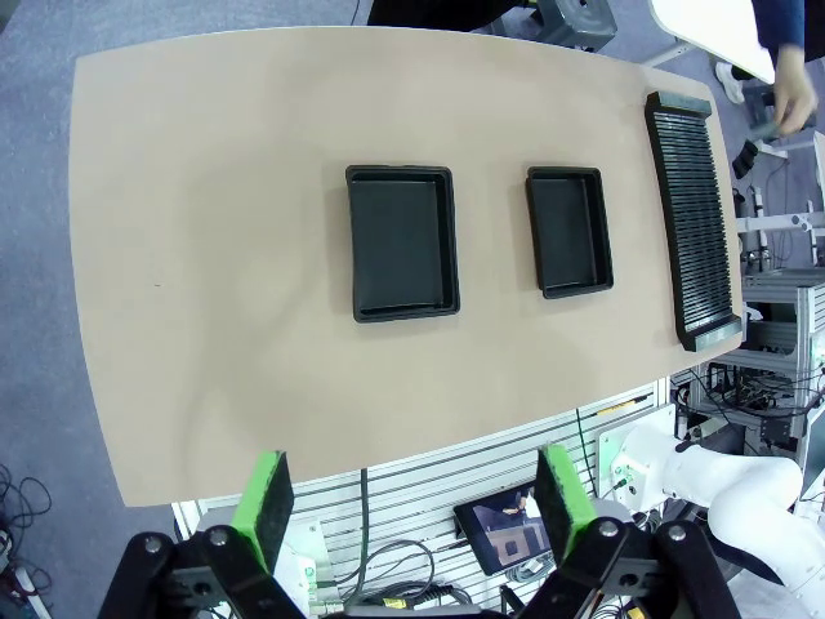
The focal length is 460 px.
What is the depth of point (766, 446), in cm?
207.7
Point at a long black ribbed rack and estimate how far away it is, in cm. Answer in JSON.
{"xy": [700, 271], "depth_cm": 76.3}
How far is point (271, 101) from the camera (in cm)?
52.1
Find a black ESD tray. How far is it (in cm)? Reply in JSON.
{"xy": [402, 212], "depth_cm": 58.7}
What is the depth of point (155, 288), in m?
0.492
